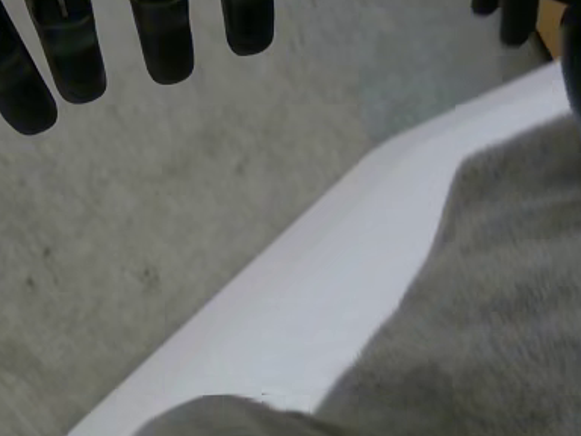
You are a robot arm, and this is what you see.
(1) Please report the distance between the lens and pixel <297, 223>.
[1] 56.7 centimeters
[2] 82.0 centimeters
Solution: [2]
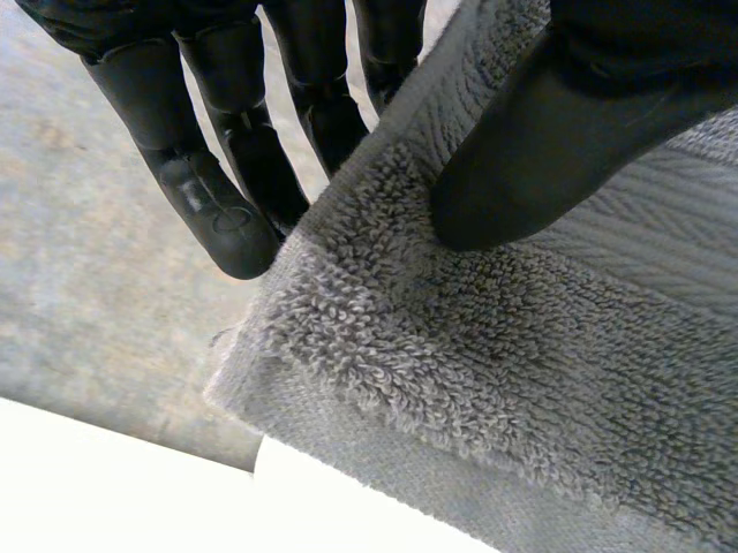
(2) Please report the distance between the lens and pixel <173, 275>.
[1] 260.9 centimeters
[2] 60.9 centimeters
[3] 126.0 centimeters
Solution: [2]
